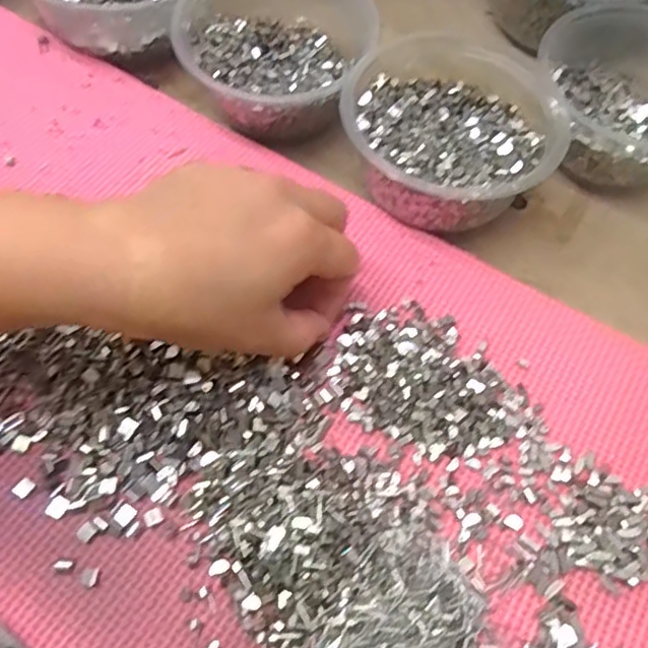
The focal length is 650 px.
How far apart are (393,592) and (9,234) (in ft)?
0.654

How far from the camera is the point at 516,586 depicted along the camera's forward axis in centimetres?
27.1

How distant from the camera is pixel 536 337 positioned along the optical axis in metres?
0.328

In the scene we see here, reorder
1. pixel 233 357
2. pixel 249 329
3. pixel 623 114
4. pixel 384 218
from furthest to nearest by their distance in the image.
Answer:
pixel 623 114 > pixel 384 218 > pixel 233 357 > pixel 249 329

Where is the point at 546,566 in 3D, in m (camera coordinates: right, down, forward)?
(0.094, 0.102, 0.273)

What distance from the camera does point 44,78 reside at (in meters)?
0.390

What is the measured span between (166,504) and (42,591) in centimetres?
5.7

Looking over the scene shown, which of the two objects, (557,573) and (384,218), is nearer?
(557,573)

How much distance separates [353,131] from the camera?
33.3cm

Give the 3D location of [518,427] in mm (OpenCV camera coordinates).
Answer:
(90, 48, 301)

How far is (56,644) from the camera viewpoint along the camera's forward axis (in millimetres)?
253

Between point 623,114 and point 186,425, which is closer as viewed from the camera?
point 186,425

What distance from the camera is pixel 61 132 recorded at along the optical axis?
37.7 cm

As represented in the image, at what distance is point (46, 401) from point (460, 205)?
0.221 meters

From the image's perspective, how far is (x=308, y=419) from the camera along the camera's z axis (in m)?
0.298

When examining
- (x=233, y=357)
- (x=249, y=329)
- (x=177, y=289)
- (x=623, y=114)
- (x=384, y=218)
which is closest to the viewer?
(x=177, y=289)

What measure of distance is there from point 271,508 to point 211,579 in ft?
0.120

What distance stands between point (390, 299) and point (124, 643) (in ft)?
0.640

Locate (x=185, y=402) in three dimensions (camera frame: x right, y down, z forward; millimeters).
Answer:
(-62, 35, 290)

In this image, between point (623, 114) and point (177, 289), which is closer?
point (177, 289)

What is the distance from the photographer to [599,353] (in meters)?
0.324

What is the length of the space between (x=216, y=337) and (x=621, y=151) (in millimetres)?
251

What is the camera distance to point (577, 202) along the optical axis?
1.284ft
